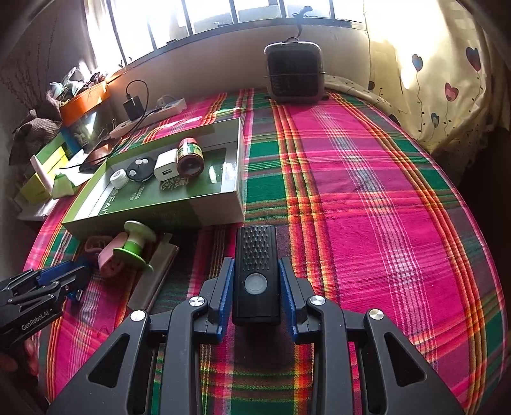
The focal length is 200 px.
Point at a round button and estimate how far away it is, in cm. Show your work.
Pixel: (256, 284)
Edge pixels: (244, 283), (267, 283)
Size in pixels = 267 - 244 = 23 px
Real size ≈ 1.2 cm
Depth = focal length · real size / size in pixels = 200 · 1.2 / 23 = 10.4 cm
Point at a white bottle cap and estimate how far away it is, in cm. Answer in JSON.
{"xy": [119, 179], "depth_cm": 23.2}
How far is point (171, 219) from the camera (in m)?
0.157
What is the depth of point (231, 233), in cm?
15.8
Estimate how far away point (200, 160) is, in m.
0.204
